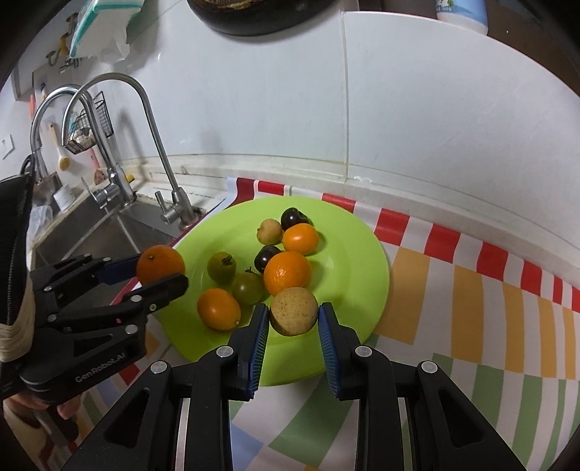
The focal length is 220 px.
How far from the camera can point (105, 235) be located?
35.8 cm

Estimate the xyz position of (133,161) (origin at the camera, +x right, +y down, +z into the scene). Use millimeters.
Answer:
(-451, -250, 474)

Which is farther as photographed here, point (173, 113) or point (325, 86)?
point (173, 113)

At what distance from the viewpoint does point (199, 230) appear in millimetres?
250

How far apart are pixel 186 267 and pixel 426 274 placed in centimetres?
24.7

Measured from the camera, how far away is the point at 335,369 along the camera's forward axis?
71 millimetres

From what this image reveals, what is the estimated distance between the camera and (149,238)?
1.054ft

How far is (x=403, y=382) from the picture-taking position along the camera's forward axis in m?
0.060

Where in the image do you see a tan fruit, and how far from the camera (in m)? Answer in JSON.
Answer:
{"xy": [294, 312], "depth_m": 0.111}

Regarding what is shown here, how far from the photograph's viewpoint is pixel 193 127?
312 mm

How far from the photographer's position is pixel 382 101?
176 millimetres

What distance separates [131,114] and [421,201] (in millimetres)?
609

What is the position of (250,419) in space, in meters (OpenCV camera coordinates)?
(-0.030, 0.120, 0.123)

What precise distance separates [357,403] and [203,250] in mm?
211

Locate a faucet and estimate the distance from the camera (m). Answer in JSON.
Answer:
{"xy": [152, 120], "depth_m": 0.207}

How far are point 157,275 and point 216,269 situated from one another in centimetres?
6.2

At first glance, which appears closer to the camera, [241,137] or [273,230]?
[273,230]

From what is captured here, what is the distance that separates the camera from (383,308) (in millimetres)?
157

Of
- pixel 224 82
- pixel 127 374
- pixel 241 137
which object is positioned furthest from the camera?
pixel 241 137
